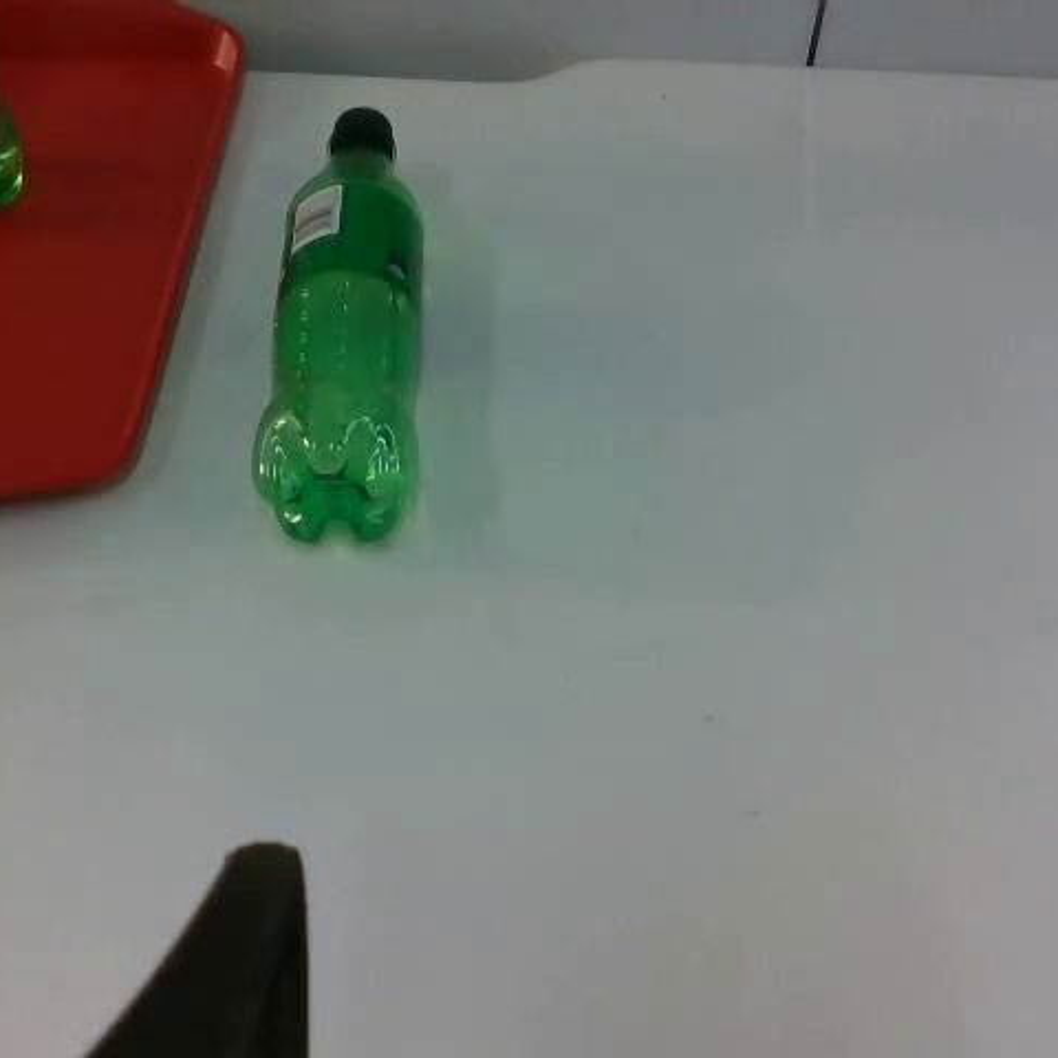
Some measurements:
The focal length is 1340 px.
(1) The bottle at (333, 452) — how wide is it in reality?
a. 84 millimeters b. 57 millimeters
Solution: b. 57 millimeters
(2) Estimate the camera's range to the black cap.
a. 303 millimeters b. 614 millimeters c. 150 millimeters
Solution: b. 614 millimeters
